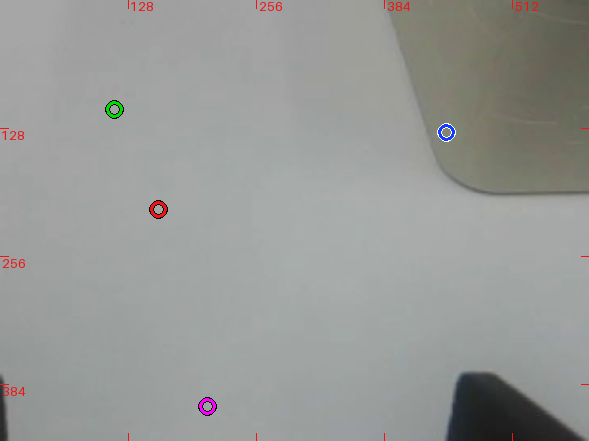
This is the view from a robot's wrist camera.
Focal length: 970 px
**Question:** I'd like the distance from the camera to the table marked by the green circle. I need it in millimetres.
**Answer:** ~451 mm.

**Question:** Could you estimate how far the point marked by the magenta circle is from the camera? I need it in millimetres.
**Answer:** ~333 mm.

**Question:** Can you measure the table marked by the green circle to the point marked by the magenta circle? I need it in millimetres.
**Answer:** ~174 mm.

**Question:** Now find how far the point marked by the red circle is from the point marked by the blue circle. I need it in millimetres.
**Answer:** ~127 mm.

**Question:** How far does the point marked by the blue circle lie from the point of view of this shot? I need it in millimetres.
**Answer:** ~423 mm.

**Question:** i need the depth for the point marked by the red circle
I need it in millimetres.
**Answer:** ~404 mm.

